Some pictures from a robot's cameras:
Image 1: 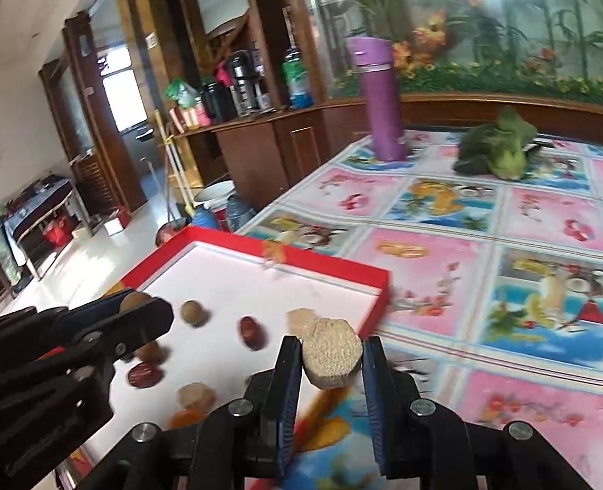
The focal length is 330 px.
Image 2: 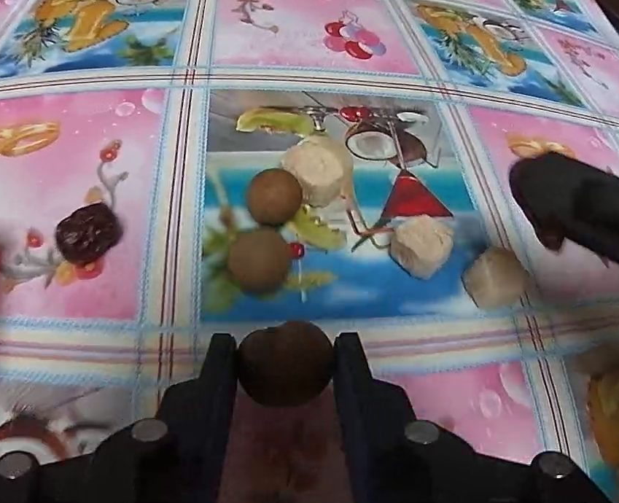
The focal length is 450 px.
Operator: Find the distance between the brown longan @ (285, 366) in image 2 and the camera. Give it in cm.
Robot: 11.5 cm.
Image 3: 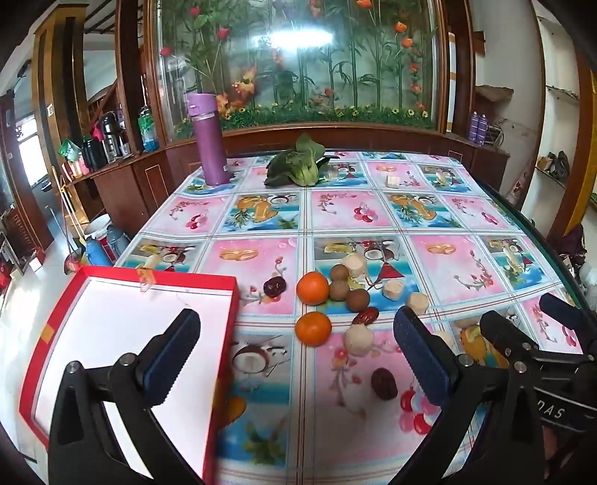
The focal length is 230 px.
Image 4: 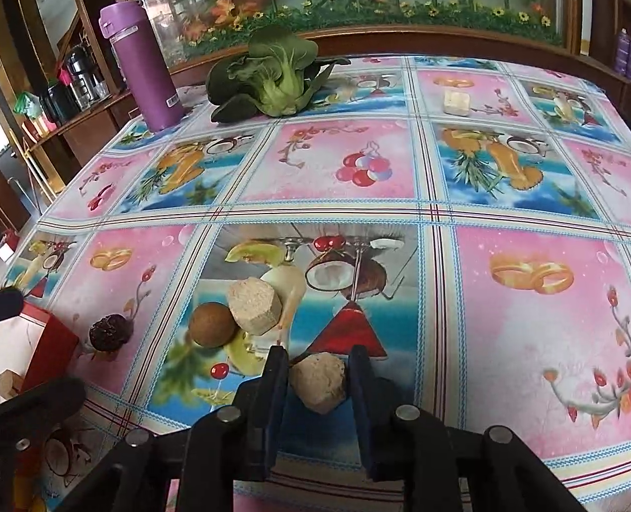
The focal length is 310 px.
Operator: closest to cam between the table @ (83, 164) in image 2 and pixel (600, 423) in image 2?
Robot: Pixel (600, 423) in image 2.
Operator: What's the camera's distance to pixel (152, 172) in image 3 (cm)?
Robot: 119.4 cm.
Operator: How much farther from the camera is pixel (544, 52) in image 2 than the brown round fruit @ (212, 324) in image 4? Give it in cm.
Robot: 18.3 cm.
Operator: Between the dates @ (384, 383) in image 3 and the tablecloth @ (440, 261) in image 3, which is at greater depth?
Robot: The tablecloth.
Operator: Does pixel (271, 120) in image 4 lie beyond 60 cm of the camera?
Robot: No.
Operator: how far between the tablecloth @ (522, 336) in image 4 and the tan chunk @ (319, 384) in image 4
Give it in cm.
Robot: 9.5 cm.
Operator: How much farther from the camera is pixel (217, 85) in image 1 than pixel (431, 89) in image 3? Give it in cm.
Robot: 53.6 cm.
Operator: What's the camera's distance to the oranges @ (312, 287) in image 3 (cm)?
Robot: 21.9 cm.
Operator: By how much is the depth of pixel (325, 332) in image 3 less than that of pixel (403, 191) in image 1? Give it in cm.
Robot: 24.2 cm.
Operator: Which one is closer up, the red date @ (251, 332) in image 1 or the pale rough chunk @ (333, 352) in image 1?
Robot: The pale rough chunk.
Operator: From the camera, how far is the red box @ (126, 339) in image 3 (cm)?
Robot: 18.5 cm.
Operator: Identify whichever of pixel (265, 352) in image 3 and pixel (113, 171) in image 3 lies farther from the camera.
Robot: Pixel (113, 171) in image 3.
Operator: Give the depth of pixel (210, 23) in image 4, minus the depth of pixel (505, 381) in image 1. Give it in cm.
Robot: 77.0 cm.
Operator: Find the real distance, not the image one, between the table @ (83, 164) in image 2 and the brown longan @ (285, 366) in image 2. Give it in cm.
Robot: 13.2 cm.
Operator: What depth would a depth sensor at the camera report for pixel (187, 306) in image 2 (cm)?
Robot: 15.2 cm.
